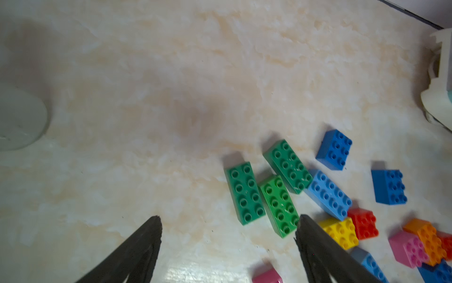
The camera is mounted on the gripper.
**Say whether the arm needs to shift left or right to align with the pink brick at [407, 246]. Reply in plain English.**
Pretty sure it's right.

**Which way should you move, and how far in each direction, so you point directly at the yellow square brick at [339, 229]? Reply in plain English.**
Adjust 5.6 inches to the right and 4.0 inches down.

**depth of the green brick at [250, 210]
Reply in plain English.**
Approximately 7.3 inches.

**Fingertips: closer than 4 inches to the lego at [324, 192]? (yes/no)**
no

